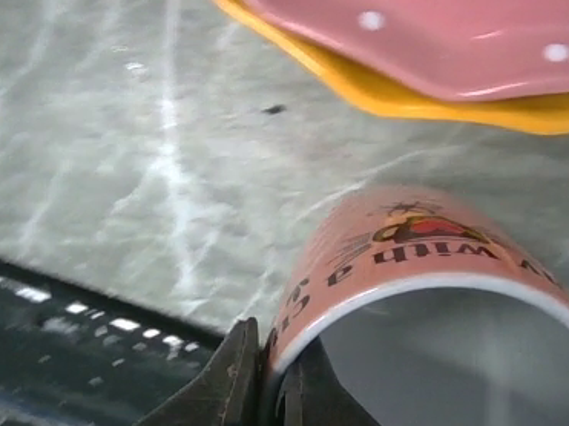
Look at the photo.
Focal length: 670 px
is pixel (407,262) further away than 10 inches from cam
(yes/no) No
What's the depth to the yellow-orange plate at pixel (437,109) in inches? 7.0 inches
In terms of depth, which comes first from the camera: the salmon mug at pixel (408,270) or pixel (298,196)? The salmon mug at pixel (408,270)
Length of the straight line joining pixel (68,304) and the salmon mug at pixel (408,270) in inches? 7.5 inches
Tell me how far into the scene pixel (72,184) sits, measured from the camera. Use inches. 9.8 inches
How do pixel (68,304) and pixel (467,241) compare, which is closer to the camera? Pixel (467,241)
